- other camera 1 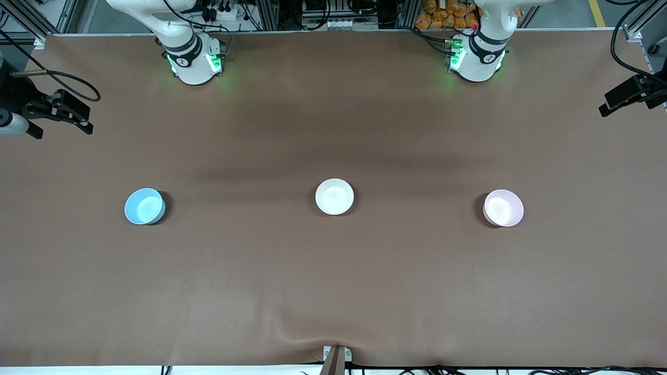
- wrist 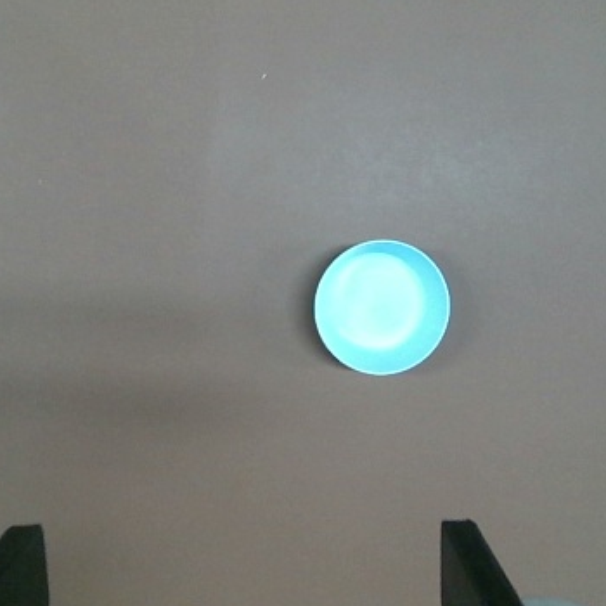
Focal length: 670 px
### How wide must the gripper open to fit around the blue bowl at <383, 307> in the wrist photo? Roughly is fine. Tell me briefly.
Roughly 125 mm.

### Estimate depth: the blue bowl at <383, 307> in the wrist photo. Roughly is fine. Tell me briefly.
630 mm from the camera.

